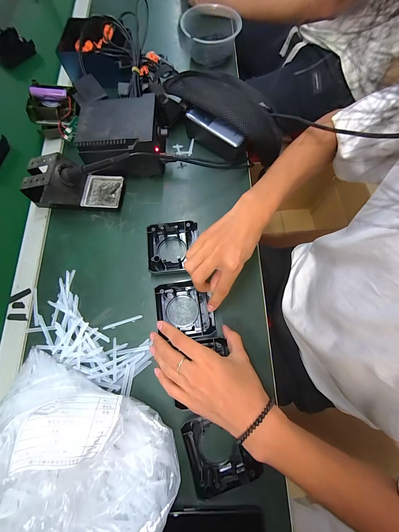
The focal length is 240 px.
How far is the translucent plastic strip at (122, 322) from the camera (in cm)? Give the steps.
Edge pixels: (102, 329), (142, 316)
Actual size ~ 7.0 cm
Size in pixels = sqrt((142 - 102)**2 + (329 - 316)**2) = 42 px
Depth = focal length * actual size / size in pixels = 240 * 7.0 / 42 = 40.0 cm
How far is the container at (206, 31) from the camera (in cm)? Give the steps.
Edge pixels: (210, 3), (210, 68)
Actual size ~ 15.3 cm
Size in pixels = 68 - 3 = 65 px
Depth = focal length * actual size / size in pixels = 240 * 15.3 / 65 = 56.5 cm
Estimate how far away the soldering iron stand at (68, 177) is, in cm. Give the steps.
Edge pixels: (22, 181), (123, 183)
Actual size ~ 18.6 cm
Size in pixels = sqrt((123 - 22)**2 + (183 - 181)**2) = 101 px
Depth = focal length * actual size / size in pixels = 240 * 18.6 / 101 = 44.2 cm
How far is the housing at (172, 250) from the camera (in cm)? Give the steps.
Edge pixels: (173, 222), (173, 273)
Actual size ~ 8.9 cm
Size in pixels = 273 - 222 = 51 px
Depth = focal length * actual size / size in pixels = 240 * 8.9 / 51 = 41.9 cm
